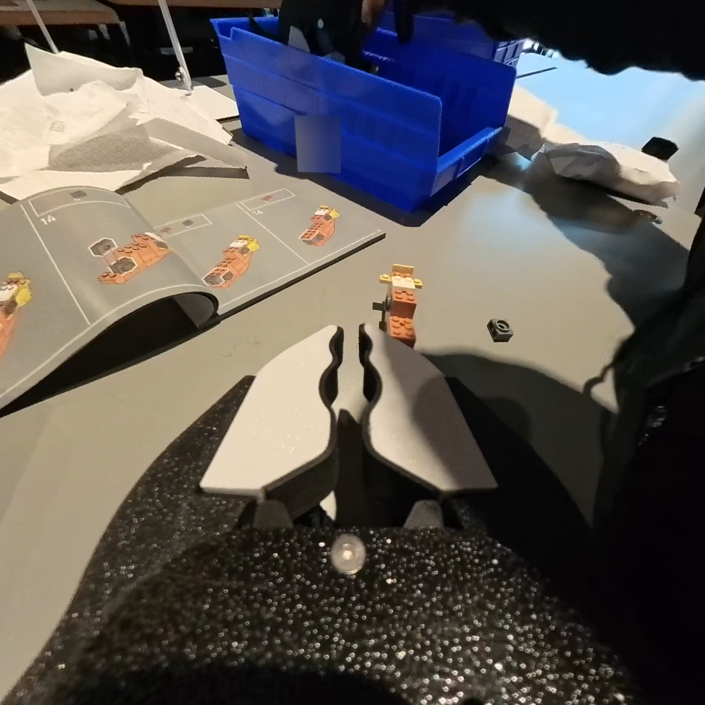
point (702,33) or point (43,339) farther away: point (702,33)
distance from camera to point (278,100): 33.0 centimetres
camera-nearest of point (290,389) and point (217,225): point (290,389)
